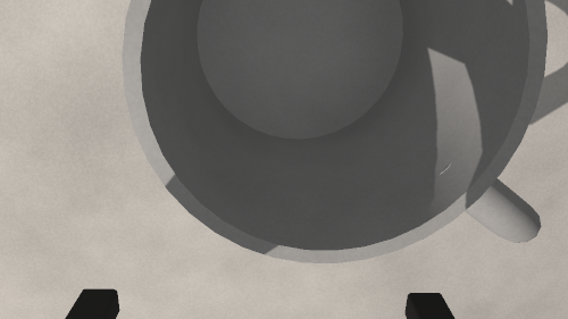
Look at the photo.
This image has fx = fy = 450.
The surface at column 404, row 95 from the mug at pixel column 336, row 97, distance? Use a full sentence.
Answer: The Euclidean distance from the surface at column 404, row 95 to the mug at pixel column 336, row 97 measures 2.5 cm.
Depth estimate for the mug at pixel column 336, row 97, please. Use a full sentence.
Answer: Relative to the camera, the mug at pixel column 336, row 97 sits at a depth of 15.2 cm.
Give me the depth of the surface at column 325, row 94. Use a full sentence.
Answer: The distance between the lens and the surface at column 325, row 94 is 15.2 cm.
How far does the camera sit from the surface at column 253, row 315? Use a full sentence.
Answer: From the viewpoint of this photo, the surface at column 253, row 315 is 18.7 cm away.
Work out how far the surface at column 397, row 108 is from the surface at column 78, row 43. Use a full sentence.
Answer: The estimated distance from the surface at column 78, row 43 to the surface at column 397, row 108 is 10.3 cm.
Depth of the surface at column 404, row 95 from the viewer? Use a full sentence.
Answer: The camera sees the surface at column 404, row 95 at a depth of 13.5 cm.
